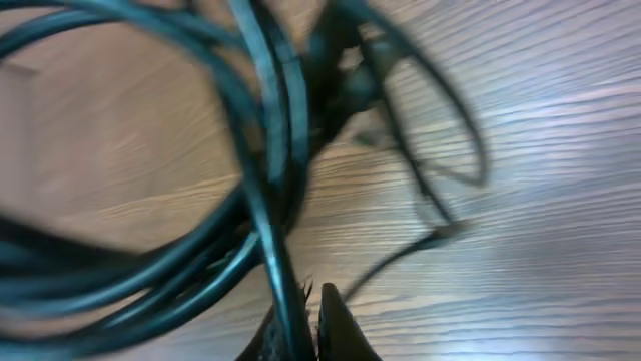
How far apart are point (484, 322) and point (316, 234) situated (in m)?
0.188

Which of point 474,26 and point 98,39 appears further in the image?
point 98,39

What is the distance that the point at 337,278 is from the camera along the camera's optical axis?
1.212ft

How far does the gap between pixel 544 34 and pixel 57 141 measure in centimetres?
93.0

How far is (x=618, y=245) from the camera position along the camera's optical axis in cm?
24.6

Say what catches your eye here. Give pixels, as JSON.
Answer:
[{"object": "cables", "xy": [265, 150]}]

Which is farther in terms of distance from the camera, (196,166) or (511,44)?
(196,166)

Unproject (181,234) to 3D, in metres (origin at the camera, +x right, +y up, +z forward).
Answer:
(-0.215, -0.088, 0.512)

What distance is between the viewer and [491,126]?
0.291 meters

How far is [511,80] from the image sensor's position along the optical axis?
0.284m

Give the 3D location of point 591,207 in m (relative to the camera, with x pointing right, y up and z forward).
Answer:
(0.216, -0.022, 0.254)

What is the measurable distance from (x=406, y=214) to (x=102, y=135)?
61.9 centimetres

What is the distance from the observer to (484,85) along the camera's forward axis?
0.295 metres

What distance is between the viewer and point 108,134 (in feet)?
2.077

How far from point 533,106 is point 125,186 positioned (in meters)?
0.633

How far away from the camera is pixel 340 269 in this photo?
36.7cm

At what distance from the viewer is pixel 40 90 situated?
80.6cm

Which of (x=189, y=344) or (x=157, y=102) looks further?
(x=157, y=102)
